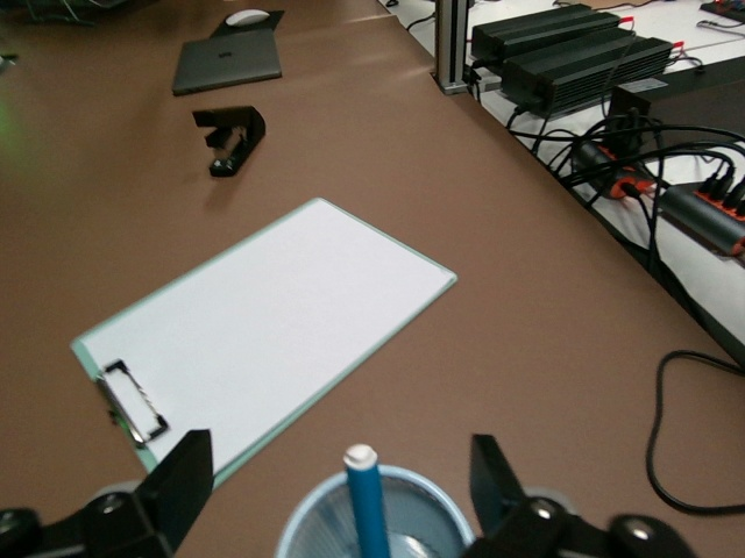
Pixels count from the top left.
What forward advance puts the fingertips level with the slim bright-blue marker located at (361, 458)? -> 0.037 m
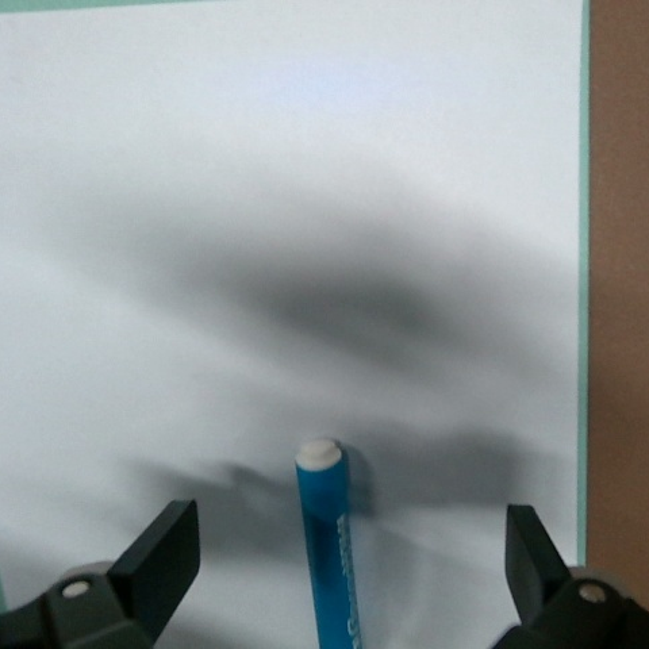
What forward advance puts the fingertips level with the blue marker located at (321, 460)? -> 0.012 m
